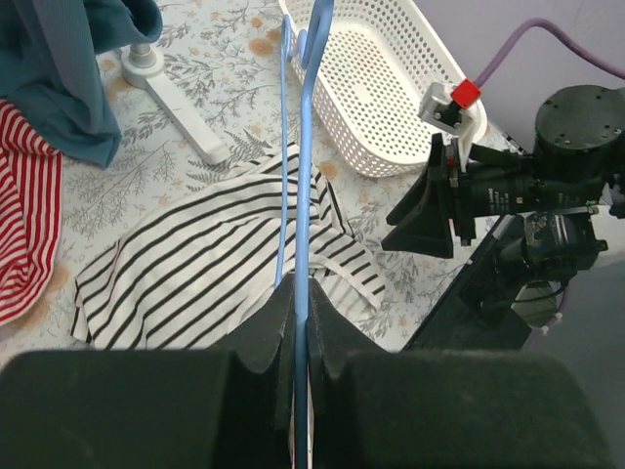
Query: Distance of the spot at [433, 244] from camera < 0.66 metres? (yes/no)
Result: yes
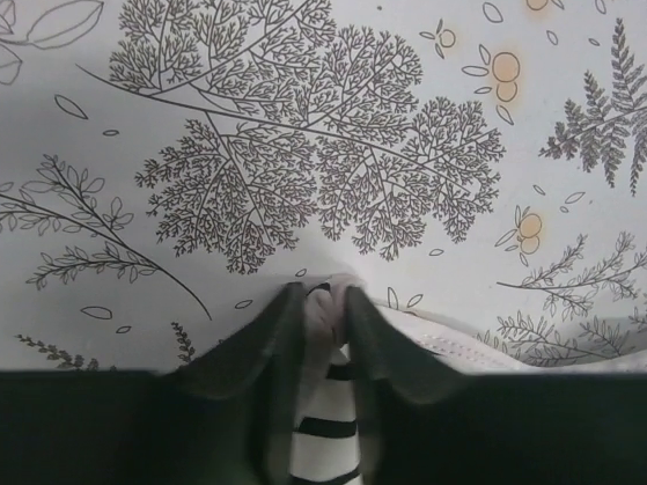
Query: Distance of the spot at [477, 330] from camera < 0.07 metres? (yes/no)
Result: no
